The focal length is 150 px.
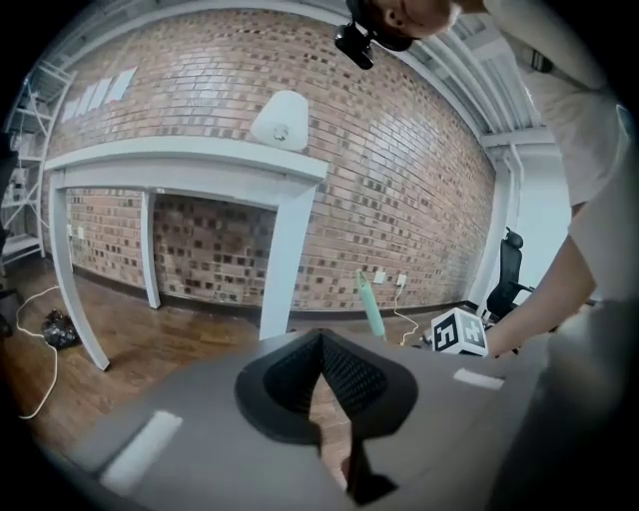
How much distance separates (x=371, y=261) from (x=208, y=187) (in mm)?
1021

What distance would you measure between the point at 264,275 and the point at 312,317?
1.465 feet

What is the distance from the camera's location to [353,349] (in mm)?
74

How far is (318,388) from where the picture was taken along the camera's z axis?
0.531 meters

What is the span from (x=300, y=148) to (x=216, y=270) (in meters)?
0.757

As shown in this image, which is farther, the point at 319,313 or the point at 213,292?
the point at 319,313

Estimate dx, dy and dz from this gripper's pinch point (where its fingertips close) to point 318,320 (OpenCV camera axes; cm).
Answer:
(-1.9, 42.1, 91.5)

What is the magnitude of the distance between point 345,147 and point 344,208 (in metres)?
0.372

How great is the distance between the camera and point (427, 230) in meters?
1.145

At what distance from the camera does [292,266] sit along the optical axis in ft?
0.828

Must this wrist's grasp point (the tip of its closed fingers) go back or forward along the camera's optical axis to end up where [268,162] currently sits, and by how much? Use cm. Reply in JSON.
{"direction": "forward", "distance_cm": 6.5}

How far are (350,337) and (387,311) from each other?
1360 millimetres

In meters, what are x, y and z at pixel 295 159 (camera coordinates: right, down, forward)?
(-0.033, -0.130, 0.183)

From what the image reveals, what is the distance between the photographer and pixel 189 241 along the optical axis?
0.667 metres

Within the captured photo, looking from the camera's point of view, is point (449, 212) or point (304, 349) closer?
point (304, 349)

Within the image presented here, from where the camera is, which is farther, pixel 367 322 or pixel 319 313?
pixel 367 322

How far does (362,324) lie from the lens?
1091 mm

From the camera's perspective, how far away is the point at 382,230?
0.998 metres

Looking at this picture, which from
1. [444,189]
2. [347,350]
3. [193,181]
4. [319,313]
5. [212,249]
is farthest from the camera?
[444,189]

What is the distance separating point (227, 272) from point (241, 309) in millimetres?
253

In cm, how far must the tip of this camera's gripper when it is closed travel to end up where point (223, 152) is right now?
23.6

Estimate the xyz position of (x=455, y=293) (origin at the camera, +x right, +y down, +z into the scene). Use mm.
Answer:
(1932, 558, 1672)

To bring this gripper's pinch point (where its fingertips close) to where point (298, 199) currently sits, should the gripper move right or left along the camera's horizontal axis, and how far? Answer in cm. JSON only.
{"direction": "left", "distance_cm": 4.1}

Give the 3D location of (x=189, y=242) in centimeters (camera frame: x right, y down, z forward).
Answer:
(-70.7, -6.9, 66.8)

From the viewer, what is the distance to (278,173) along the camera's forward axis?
20.6cm

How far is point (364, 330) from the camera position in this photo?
40.38 inches

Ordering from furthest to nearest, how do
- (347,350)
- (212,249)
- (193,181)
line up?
(212,249)
(193,181)
(347,350)
